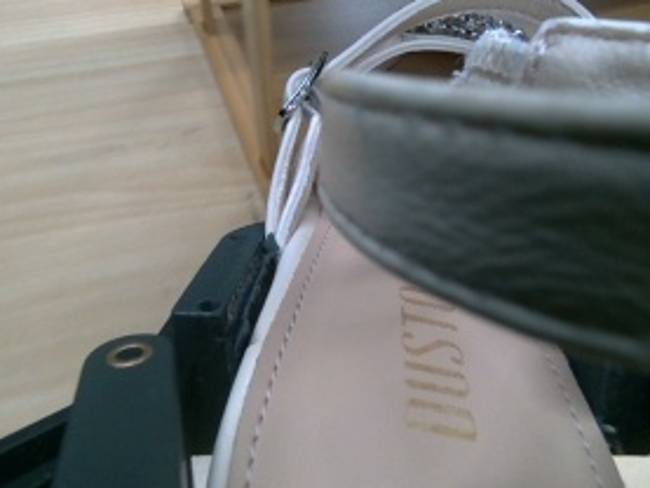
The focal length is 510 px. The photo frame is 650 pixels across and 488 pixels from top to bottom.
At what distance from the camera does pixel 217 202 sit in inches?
9.48

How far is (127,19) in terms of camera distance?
1.117 ft

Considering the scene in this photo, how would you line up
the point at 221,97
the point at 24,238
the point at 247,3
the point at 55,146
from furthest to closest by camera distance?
1. the point at 221,97
2. the point at 55,146
3. the point at 24,238
4. the point at 247,3

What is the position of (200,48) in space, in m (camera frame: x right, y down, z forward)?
(-0.078, -0.123, 0.320)

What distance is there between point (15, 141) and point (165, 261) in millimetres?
118

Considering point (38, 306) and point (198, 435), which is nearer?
point (198, 435)

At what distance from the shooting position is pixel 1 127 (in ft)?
0.893

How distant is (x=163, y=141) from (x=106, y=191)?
0.131ft

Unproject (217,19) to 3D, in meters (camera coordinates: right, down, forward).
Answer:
(-0.069, -0.143, 0.325)

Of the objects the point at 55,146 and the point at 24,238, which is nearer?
the point at 24,238

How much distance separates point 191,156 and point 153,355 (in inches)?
8.21

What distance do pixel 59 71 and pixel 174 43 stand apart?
6.9 cm

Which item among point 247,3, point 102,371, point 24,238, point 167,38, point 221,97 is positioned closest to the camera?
point 102,371

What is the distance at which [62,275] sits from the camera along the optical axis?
21.6 cm

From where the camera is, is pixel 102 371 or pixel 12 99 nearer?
pixel 102 371

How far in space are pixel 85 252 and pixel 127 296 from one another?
32 millimetres

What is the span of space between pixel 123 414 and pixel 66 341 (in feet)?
0.529

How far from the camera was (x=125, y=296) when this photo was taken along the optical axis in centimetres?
21.0

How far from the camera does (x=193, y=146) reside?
265 mm

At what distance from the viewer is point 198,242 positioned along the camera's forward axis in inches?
8.93

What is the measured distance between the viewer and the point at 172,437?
5.4 centimetres

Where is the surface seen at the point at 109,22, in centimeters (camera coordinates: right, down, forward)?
(-14.2, -14.6, 33.7)

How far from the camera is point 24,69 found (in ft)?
0.998
